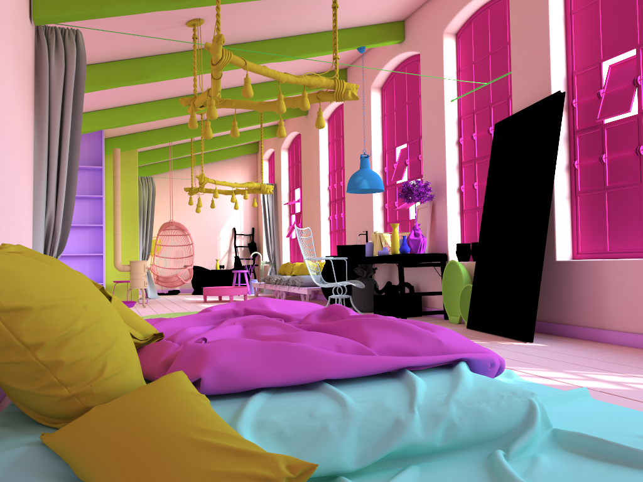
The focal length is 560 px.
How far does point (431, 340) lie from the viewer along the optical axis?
2.52m

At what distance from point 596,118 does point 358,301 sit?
4125mm

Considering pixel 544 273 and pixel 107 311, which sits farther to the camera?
pixel 544 273

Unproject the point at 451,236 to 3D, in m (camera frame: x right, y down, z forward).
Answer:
(1.61, -0.13, 6.91)

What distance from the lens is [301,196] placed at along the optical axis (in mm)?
12735

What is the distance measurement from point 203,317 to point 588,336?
138 inches

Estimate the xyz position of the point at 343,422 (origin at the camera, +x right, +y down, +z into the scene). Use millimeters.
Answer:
(76, 592, 1887)

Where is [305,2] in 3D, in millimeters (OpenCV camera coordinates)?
(-179, -2736, 6211)

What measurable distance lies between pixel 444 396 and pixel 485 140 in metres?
5.02

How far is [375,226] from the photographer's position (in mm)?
8827

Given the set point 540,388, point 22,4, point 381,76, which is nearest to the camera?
point 540,388

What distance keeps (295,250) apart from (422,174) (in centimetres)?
581

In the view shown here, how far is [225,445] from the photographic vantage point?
4.64 ft

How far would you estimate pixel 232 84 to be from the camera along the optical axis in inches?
347

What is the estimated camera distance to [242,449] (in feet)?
4.64

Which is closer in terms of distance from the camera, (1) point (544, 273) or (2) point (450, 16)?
(1) point (544, 273)

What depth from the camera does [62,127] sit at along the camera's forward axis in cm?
466

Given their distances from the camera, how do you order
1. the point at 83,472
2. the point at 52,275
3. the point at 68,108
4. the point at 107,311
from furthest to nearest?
the point at 68,108 → the point at 107,311 → the point at 52,275 → the point at 83,472

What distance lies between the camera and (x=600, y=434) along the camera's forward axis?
2246 millimetres

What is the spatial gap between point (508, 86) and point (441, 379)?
4.75 meters

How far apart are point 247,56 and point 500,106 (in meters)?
3.15

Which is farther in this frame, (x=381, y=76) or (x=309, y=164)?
(x=309, y=164)

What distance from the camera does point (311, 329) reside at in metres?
2.74
